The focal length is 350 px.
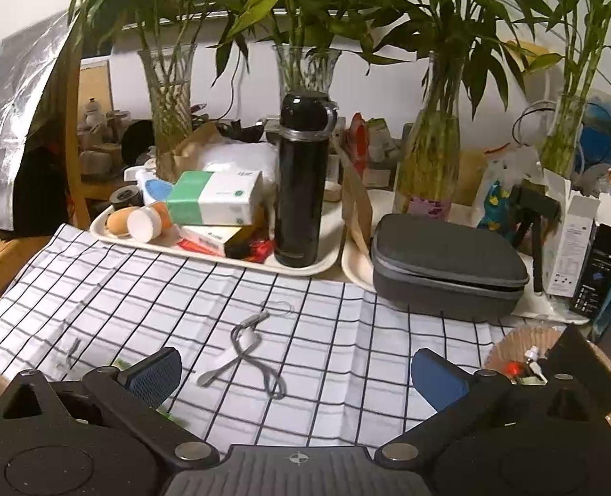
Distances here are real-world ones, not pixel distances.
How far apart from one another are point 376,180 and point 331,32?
1.539 ft

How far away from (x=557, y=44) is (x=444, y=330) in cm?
91.5

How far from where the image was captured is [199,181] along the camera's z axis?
52.6 centimetres

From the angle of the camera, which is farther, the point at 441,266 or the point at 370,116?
the point at 370,116

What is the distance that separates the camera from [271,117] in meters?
1.02

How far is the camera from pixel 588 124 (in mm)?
697

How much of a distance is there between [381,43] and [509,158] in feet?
1.07

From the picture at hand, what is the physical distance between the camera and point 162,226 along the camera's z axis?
524 millimetres

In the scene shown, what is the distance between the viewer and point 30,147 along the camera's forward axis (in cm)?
57.7

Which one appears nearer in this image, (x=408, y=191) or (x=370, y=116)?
(x=408, y=191)

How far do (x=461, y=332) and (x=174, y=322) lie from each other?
1.195 ft

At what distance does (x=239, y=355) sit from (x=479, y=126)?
0.95 meters

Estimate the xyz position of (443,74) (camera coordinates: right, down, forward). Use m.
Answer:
(0.217, -0.275, 0.479)

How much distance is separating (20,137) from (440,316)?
0.84 meters

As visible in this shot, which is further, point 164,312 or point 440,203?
point 440,203

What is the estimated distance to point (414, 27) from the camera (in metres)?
0.42

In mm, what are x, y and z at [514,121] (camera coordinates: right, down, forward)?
(626, -387, 881)

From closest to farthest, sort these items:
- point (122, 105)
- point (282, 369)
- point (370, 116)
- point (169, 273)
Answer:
point (282, 369)
point (169, 273)
point (370, 116)
point (122, 105)

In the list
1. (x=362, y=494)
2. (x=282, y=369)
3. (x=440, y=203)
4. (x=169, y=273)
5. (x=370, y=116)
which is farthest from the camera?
(x=370, y=116)

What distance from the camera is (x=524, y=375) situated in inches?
13.21

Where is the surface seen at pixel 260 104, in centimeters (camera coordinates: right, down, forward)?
(-14.7, -47.6, 109.7)

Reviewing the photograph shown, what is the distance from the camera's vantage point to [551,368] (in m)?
0.33

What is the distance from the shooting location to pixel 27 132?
52.7cm
